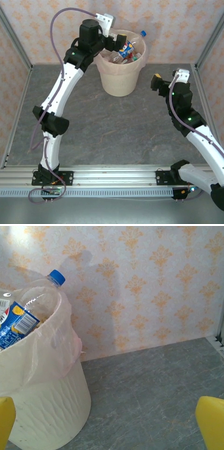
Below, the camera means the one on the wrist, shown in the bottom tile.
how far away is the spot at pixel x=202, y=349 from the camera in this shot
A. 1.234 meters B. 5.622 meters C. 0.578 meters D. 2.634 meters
C
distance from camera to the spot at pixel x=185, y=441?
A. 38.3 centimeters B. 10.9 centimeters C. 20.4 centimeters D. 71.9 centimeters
A
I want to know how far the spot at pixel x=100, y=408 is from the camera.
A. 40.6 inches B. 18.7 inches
B
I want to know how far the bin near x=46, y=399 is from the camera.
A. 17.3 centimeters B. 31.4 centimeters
B
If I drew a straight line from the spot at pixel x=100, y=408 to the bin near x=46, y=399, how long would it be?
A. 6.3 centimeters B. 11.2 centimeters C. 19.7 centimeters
C
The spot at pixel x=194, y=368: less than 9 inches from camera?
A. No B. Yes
A
